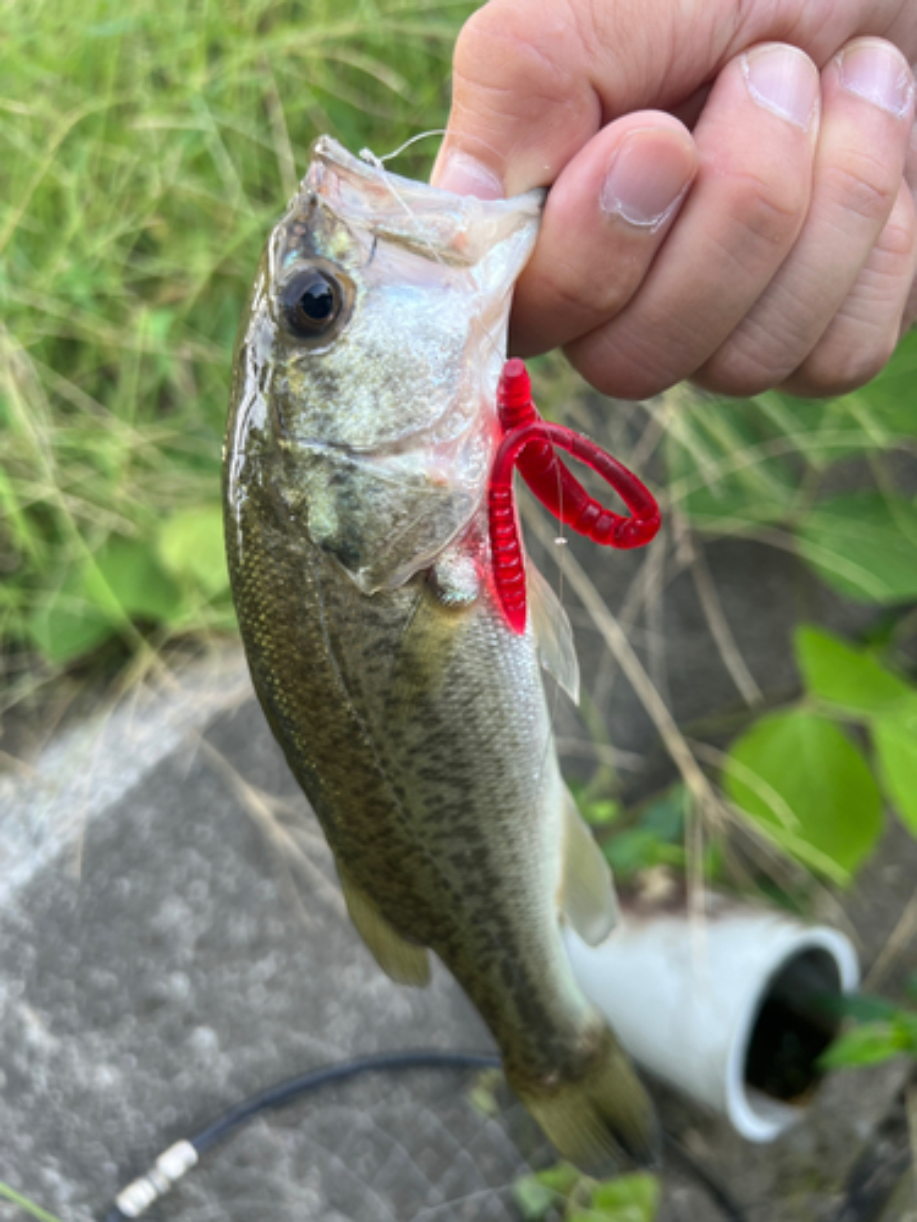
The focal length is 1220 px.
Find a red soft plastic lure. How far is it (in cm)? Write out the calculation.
Location: (553, 490)
Edge pixels: (517, 360), (524, 629)
Size in pixels = √((524 − 517)² + (629 − 360)²) = 269 px
Actual size ≈ 5.0 cm
Distance from the camera = focal length × actual size ÷ size in pixels = 1220 × 5.0 ÷ 269 = 22.7 cm
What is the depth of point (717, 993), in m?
0.39
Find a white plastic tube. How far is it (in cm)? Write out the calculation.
Location: (722, 1003)
Edge pixels: (568, 947), (825, 1042)
Size in pixels = √((825 − 568)² + (1042 − 947)²) = 274 px
Actual size ≈ 9.1 cm
Distance from the camera = focal length × actual size ÷ size in pixels = 1220 × 9.1 ÷ 274 = 40.5 cm
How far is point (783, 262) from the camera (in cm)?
25.4
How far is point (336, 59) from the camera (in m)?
0.45
